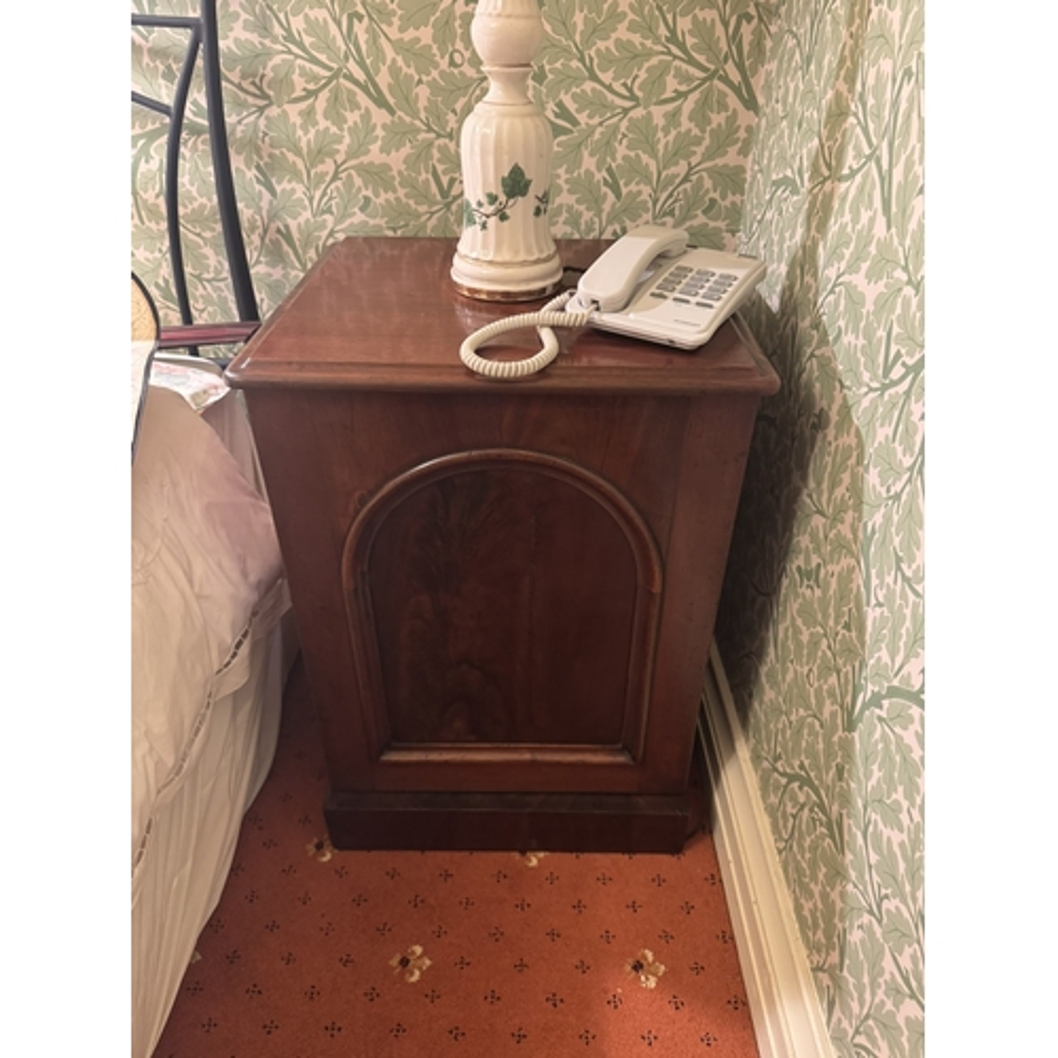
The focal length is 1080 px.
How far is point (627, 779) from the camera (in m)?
1.177
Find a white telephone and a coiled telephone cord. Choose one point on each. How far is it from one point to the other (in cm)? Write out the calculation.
White telephone: pixel (635, 299), depth ≈ 98.7 cm
Coiled telephone cord: pixel (517, 324), depth ≈ 94.5 cm
Gap across the image ≈ 11.2 cm
Depth gap = 98.7 − 94.5 = 4.2 cm
Distance = √(gap across the image² + depth gap²) = √(11.2² + 4.2²) = 12.0 cm
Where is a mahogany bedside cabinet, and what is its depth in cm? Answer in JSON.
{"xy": [498, 555], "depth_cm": 104.0}
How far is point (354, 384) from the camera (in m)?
0.910
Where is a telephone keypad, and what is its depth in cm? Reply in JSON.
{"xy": [695, 286], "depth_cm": 100.2}
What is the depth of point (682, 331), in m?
0.941
